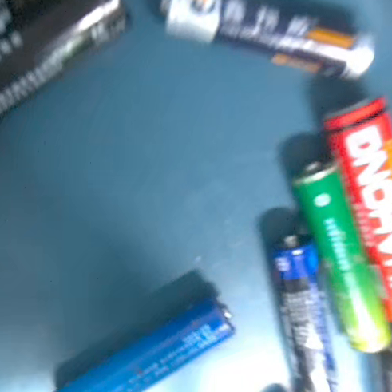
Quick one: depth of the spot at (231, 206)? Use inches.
Approximately 4.8 in.
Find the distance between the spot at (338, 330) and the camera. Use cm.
Approximately 12.7 cm.
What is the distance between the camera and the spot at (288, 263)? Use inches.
Approximately 4.7 in.
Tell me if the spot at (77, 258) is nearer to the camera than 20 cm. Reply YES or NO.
YES.
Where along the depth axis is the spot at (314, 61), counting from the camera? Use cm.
Approximately 11.1 cm.
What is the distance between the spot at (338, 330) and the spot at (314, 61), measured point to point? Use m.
Approximately 0.060 m.
